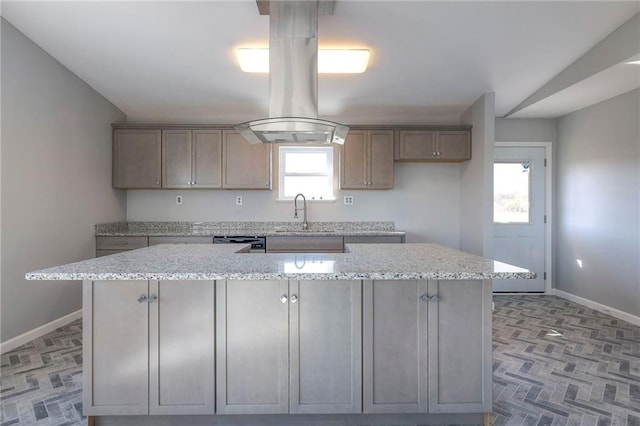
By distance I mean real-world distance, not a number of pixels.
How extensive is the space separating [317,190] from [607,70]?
10.5 ft

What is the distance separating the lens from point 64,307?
11.6ft

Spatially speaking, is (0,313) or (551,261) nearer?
(0,313)

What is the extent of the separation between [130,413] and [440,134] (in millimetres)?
4103

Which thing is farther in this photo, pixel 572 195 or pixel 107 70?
pixel 572 195

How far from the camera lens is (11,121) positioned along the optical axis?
290cm

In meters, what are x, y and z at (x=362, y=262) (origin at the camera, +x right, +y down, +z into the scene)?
(0.24, 0.28, 1.90)

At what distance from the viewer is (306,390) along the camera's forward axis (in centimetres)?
177

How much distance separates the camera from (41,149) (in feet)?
10.5

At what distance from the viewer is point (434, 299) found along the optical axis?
1774 millimetres

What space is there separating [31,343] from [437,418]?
11.2 ft

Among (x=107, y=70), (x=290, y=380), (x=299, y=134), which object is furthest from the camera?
(x=107, y=70)

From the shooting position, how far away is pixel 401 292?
5.85ft

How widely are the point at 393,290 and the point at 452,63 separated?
8.79 ft

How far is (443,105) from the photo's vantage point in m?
4.34

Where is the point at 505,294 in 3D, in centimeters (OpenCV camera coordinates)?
(256, 112, 470)

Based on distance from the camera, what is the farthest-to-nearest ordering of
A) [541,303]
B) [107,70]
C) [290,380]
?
[541,303]
[107,70]
[290,380]

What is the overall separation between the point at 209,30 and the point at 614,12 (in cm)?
328

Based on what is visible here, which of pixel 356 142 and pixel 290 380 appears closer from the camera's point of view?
pixel 290 380

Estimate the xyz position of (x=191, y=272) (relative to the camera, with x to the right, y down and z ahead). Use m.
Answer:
(-0.61, 0.28, 1.62)

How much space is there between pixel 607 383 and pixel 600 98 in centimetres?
305

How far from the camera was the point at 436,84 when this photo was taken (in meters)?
3.83

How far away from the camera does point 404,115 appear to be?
15.0ft
